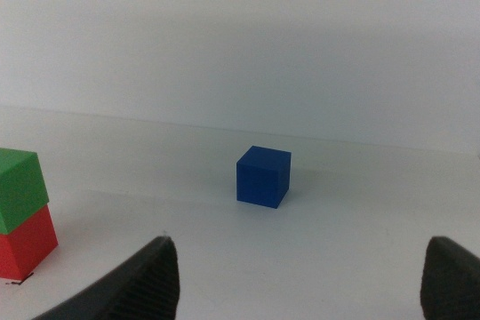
the blue cube seen at (263, 165) side relative to gripper (left/right)	left
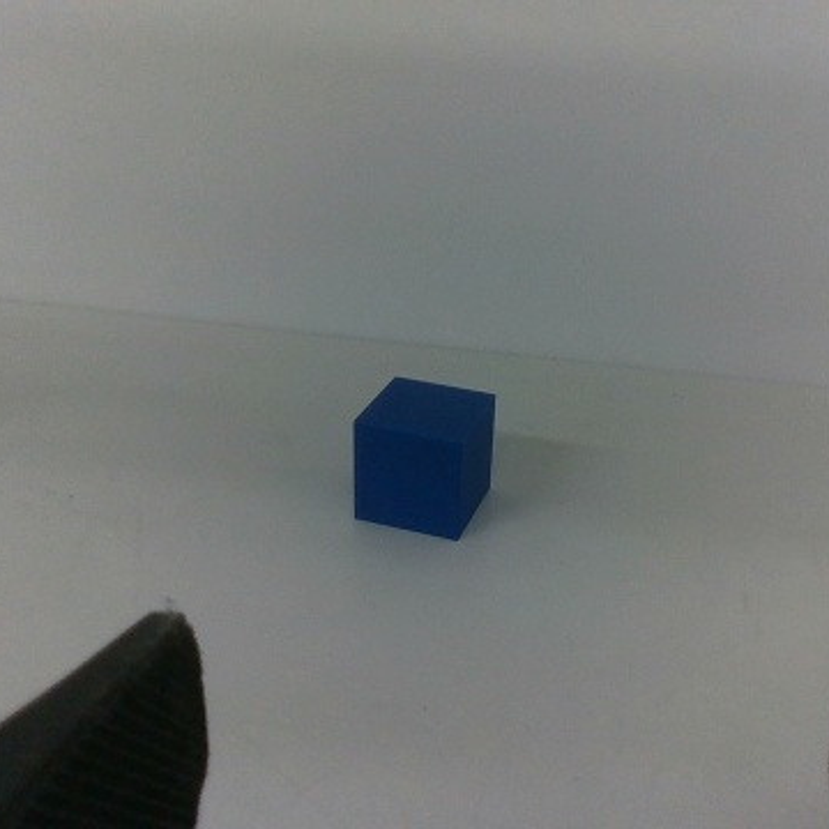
the blue cube side relative to gripper (left/right)	left
